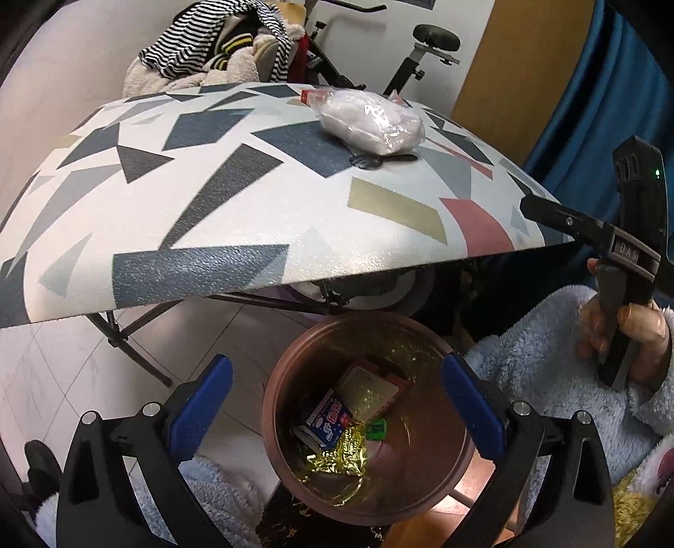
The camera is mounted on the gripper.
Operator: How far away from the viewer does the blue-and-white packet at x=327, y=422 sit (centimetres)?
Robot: Approximately 38.9 centimetres.
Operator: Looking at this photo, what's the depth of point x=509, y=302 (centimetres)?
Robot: Approximately 56.6 centimetres.
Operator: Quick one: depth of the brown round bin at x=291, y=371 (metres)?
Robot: Approximately 0.283 metres.
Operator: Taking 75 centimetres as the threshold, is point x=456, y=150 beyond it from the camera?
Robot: No.
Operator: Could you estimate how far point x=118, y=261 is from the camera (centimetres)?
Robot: Approximately 12.2 centimetres.
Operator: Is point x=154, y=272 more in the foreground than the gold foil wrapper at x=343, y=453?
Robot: Yes.
